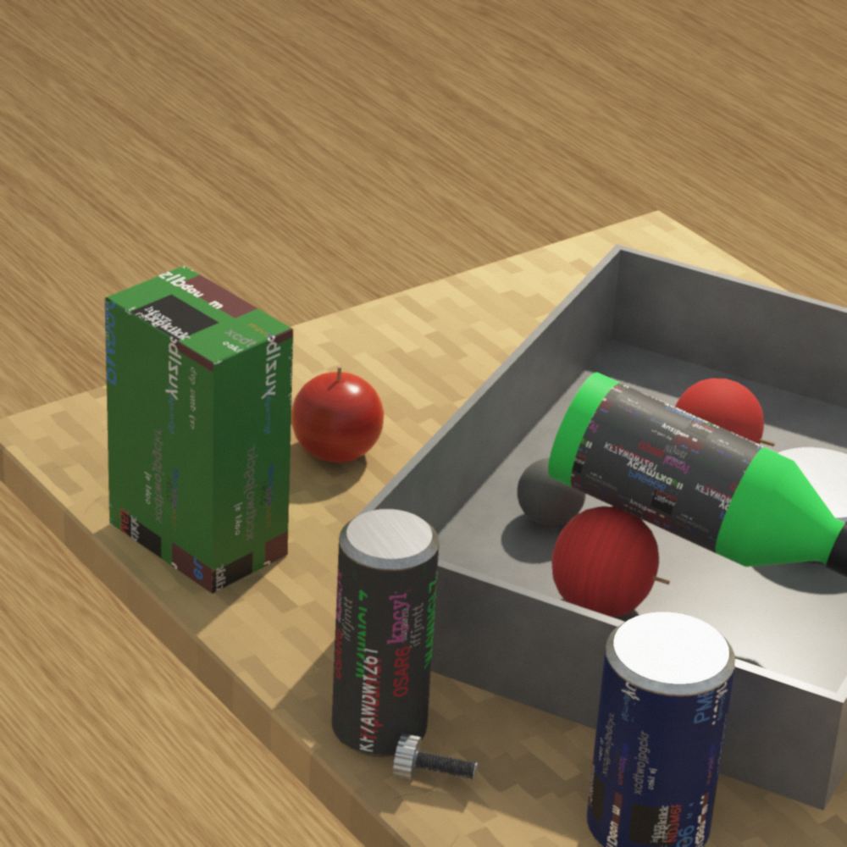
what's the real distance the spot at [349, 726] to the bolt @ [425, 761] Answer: 0.05 m
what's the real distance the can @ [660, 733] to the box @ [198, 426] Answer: 0.34 m
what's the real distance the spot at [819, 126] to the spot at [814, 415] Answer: 2.14 m
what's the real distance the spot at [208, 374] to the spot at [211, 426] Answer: 0.03 m
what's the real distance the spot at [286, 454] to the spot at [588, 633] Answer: 0.23 m
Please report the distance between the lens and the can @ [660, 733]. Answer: 1.26 m
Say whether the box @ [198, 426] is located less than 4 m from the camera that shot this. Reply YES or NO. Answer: YES
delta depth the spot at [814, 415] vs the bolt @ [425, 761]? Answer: 0.34 m
